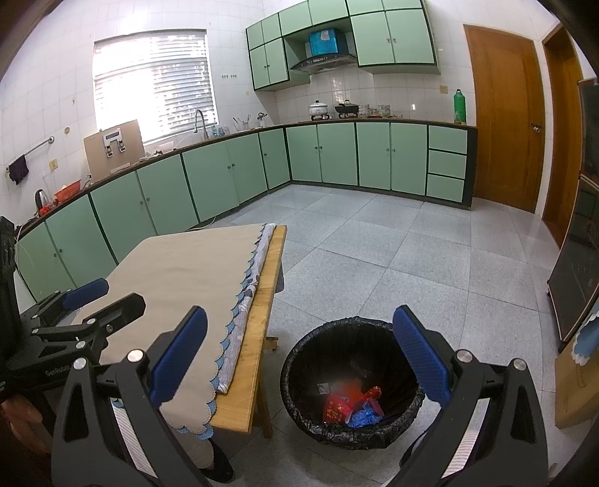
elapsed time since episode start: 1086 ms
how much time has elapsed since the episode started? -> 1086 ms have elapsed since the episode started.
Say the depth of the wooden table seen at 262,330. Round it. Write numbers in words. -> thirty-six centimetres
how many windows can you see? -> One
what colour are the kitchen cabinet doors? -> Light green
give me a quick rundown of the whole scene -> It's a kitchen with a long run of cabinets along the walls, a window with blinds and a tiled floor. In the foreground there's a cloth-covered wooden table next to a lined trash bin with some wrappers in it. Gripper parts show at the bottom and left edges.
